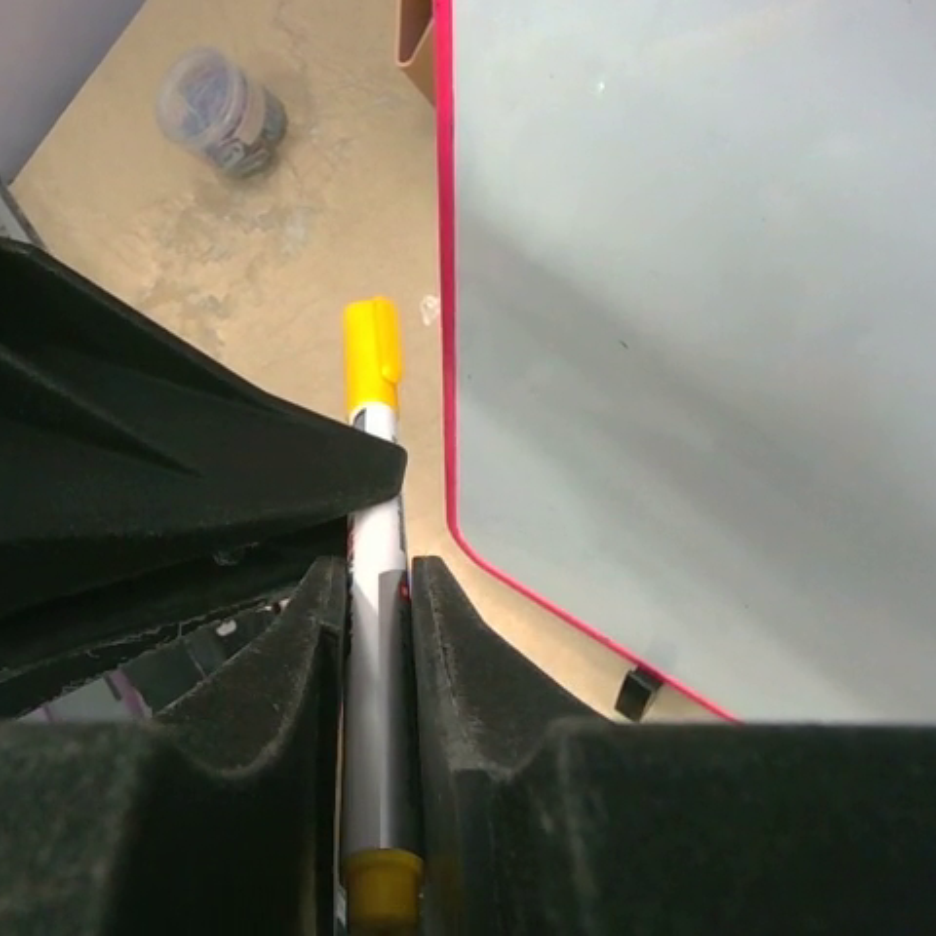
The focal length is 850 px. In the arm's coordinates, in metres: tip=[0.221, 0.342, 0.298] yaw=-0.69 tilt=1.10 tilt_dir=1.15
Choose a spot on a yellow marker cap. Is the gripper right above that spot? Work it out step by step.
Yellow marker cap: at (383, 342)
Where the gripper would land: (634, 588)
Error right in the picture ≈ -0.009 m
Error up in the picture ≈ 0.047 m
Picture right, in the arm's axes = (cos(yaw), sin(yaw)) = (cos(-0.69), sin(-0.69)) = (0.771, -0.637)
Picture up, in the arm's axes = (-sin(yaw), cos(yaw)) = (0.637, 0.771)
Move = error right · picture right + error up · picture up = -0.009 · (0.771, -0.637) + 0.047 · (0.637, 0.771) = (0.023, 0.042) m
Goal = tip + move = (0.221, 0.342) + (0.023, 0.042) = (0.244, 0.384) m
Length of the move = √(0.023² + 0.042²) = 0.048 m
Lined up (within 0.02 m)? 0.048 ≥ 0.02, so no
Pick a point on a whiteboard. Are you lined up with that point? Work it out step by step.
Whiteboard: at (825, 215)
Where the gripper would land: (634, 588)
Error right in the picture ≈ 0.075 m
Error up in the picture ≈ 0.079 m
Picture right, in the arm's axes = (cos(yaw), sin(yaw)) = (cos(-0.69), sin(-0.69)) = (0.771, -0.637)
Picture up, in the arm's axes = (-sin(yaw), cos(yaw)) = (0.637, 0.771)
Move = error right · picture right + error up · picture up = 0.075 · (0.771, -0.637) + 0.079 · (0.637, 0.771) = (0.108, 0.013) m
Goal = tip + move = (0.221, 0.342) + (0.108, 0.013) = (0.329, 0.355) m
Length of the move = √(0.108² + 0.013²) = 0.109 m
Lined up (within 0.02 m)? 0.109 ≥ 0.02, so no
